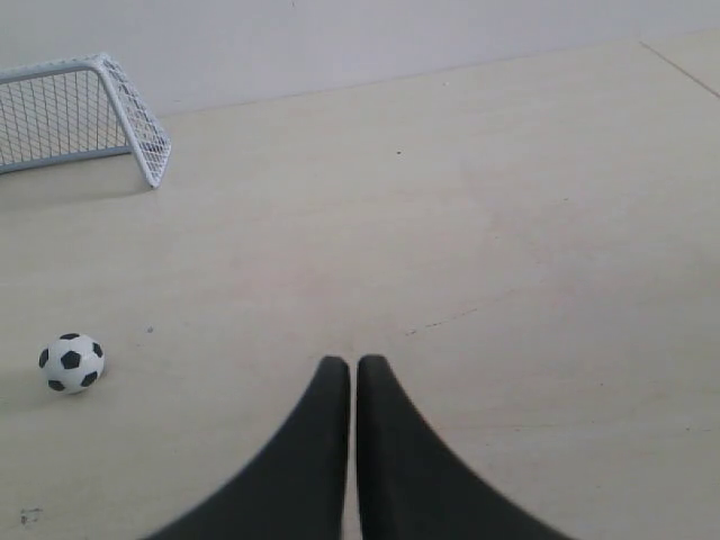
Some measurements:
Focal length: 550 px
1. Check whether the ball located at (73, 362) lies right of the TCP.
no
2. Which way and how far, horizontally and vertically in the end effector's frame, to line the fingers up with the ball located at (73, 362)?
left: 6.4 inches / down: 4.1 inches
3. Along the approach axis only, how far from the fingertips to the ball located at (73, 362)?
7.1 inches
